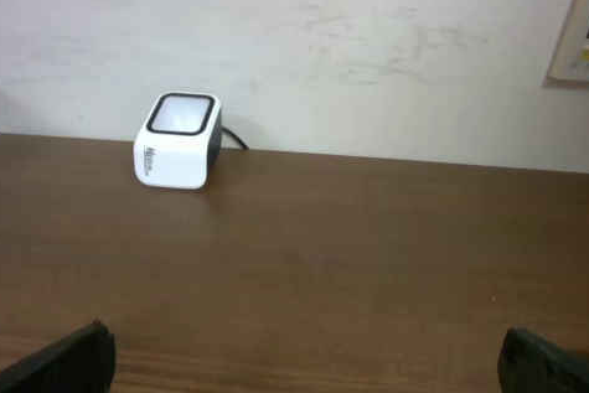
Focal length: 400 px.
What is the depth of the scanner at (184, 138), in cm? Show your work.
Real size ≈ 12.9 cm
Edge pixels: (134, 169), (221, 117)
Apparent size = √((221 − 134)² + (169 − 117)²) = 101 px
Depth = focal length × real size / apparent size = 400 × 12.9 / 101 = 51.1 cm
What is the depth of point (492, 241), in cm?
44.9
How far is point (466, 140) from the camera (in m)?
0.612
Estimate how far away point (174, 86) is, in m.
0.590
